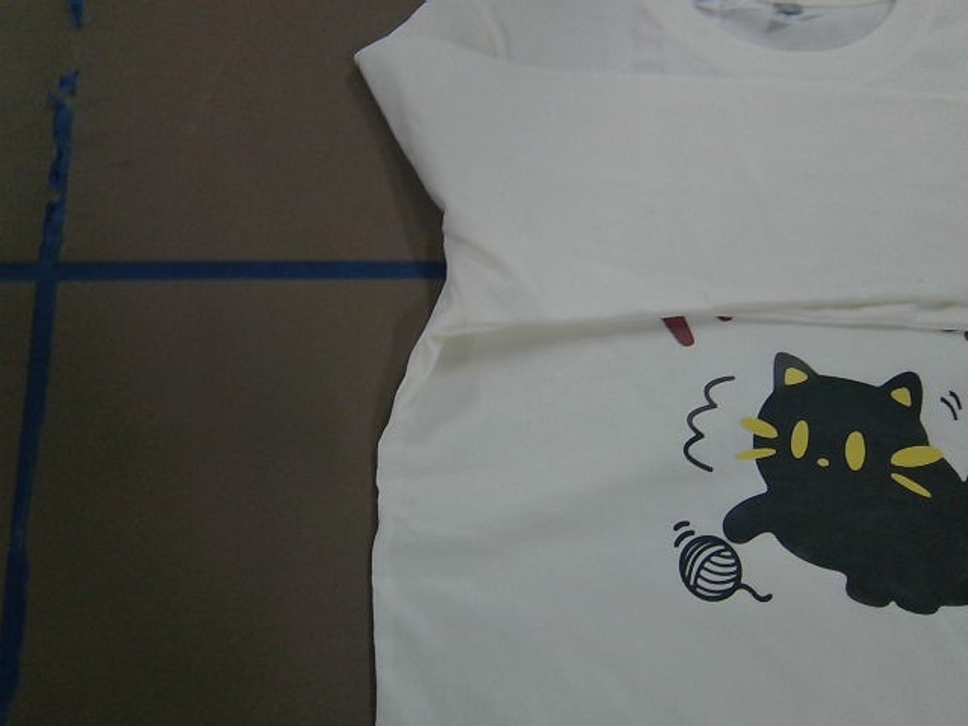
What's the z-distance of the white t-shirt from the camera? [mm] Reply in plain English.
351 mm.

